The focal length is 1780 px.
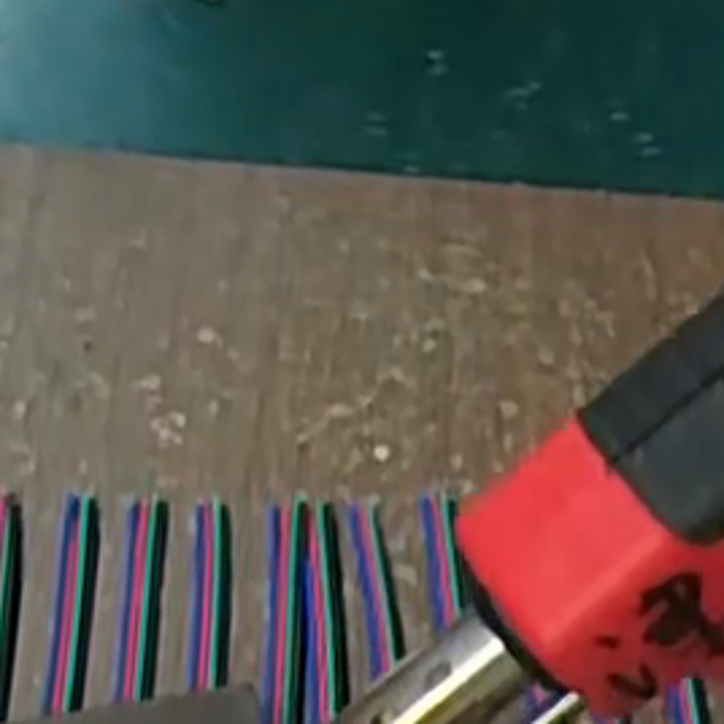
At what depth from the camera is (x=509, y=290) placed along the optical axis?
365 mm

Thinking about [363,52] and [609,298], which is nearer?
[609,298]

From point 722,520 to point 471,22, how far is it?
0.935ft

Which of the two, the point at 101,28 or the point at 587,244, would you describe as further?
the point at 101,28

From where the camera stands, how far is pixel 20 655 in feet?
1.001

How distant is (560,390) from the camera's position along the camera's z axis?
13.82 inches

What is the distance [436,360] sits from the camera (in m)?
0.352

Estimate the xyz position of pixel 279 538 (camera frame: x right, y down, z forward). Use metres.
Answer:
(-0.015, 0.032, 0.322)

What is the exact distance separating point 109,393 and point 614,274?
0.352 feet

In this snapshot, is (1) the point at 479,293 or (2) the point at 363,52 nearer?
(1) the point at 479,293

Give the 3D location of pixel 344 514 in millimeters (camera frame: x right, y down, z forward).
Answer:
(-3, 28, 325)

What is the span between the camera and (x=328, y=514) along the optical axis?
12.78 inches

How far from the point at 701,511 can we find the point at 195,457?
144mm

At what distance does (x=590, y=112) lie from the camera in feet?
1.494

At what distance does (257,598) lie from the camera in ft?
1.034

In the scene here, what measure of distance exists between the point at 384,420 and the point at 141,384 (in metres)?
0.047

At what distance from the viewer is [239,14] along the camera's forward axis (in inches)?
18.31

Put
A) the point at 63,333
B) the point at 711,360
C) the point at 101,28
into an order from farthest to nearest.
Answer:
the point at 101,28 > the point at 63,333 > the point at 711,360

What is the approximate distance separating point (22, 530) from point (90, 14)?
0.182 meters

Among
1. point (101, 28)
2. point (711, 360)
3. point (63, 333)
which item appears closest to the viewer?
point (711, 360)

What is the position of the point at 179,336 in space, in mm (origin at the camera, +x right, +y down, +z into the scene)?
(-36, -5, 349)

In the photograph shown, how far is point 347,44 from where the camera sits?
460mm

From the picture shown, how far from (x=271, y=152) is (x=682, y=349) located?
23.6cm
